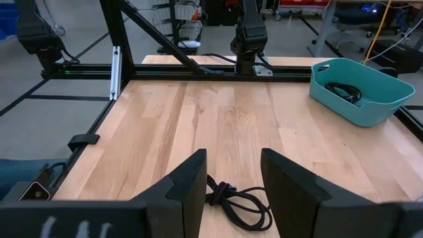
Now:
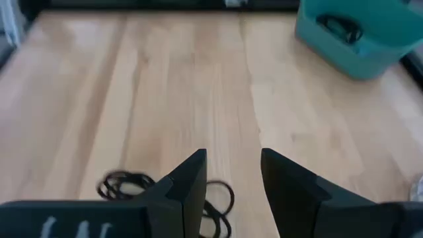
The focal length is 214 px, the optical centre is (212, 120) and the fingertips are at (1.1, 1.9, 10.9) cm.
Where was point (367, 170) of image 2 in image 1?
[376, 191]
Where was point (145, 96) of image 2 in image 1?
[202, 134]
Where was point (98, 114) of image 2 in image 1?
[170, 143]
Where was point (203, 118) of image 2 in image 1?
[245, 150]
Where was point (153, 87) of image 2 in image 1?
[208, 128]
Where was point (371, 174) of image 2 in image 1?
[380, 194]
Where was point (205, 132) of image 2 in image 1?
[247, 160]
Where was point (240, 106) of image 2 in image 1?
[271, 142]
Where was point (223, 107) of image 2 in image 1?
[259, 143]
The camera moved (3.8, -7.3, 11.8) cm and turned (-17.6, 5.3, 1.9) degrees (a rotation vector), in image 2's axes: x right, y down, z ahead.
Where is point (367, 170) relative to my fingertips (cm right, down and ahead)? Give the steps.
In image 1: (376, 191)
Lens distortion: small
Without the rotation = (376, 191) rotated by (17.6, -5.3, -1.9) degrees = (341, 116)
Parallax in y = 116 − 170 = -54 px
Pixels from centre = 116 − 120 = -4 px
Depth = (focal length × move down − pixels from centre × move ahead) ÷ parallax = (214 × (-7.3) − (-4) × 11.8) ÷ (-54) = (-1562.2 − (-47.2)) ÷ (-54) = -1515 ÷ (-54) = 28.1 cm
Right of the camera ≈ 20.6 cm
Down from the camera ≈ 6.7 cm
From the fingertips = (right, down, depth) − fingertips = (20.6, 6.7, 28.1) − (1.1, 1.9, 10.9) = (19.5, 4.8, 17.2) cm
Between the fingers? no
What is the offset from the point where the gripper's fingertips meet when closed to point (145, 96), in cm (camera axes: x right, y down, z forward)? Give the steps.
In image 1: (202, 134)
Lens distortion: small
Without the rotation = (202, 134) rotated by (17.6, -5.3, -1.9) degrees = (181, 68)
Parallax in x = 181 − 145 = 36 px
Pixels from centre = 181 − 212 = -31 px
Depth = (focal length × move right − pixels from centre × move ahead) ÷ parallax = (214 × 3.8 − (-31) × 11.8) ÷ 36 = (813.2 − (-365.8)) ÷ 36 = 1179 ÷ 36 = 32.8 cm
Right of the camera = (x − centre x) × depth ÷ focal length = (145 − 212) × 32.8 ÷ 214 = -10.3 cm
Down from the camera = (y − centre y) × depth ÷ focal length = (96 − 120) × 32.8 ÷ 214 = -3.7 cm
From the fingertips = (right, down, depth) − fingertips = (-10.3, -3.7, 32.8) − (1.1, 1.9, 10.9) = (-11.4, -5.6, 21.9) cm
Between the fingers? no
